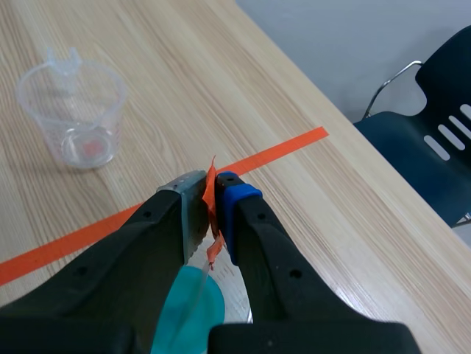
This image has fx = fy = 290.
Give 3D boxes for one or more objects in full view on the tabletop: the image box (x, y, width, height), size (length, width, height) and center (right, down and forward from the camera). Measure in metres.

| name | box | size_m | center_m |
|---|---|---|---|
| clear plastic cup | [17, 48, 109, 120] | [0.114, 0.091, 0.085] | [-0.172, -0.077, 0.320] |

